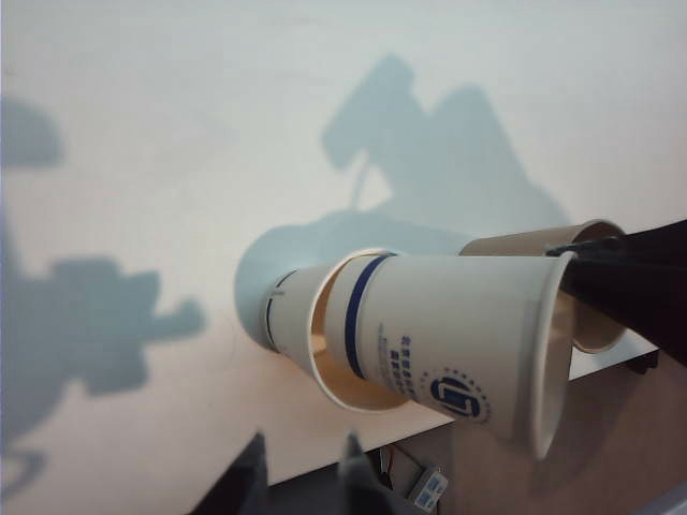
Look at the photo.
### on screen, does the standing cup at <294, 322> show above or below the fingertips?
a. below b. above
b

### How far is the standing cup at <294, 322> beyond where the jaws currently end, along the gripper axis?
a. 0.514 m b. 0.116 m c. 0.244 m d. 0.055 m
b

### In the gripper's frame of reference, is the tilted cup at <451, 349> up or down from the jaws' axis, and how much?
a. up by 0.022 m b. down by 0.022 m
b

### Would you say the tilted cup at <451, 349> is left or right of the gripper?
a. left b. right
b

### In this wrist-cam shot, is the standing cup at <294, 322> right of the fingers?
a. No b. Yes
a

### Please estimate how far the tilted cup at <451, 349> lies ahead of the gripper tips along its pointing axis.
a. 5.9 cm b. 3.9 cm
a

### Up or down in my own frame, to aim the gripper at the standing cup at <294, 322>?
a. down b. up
a

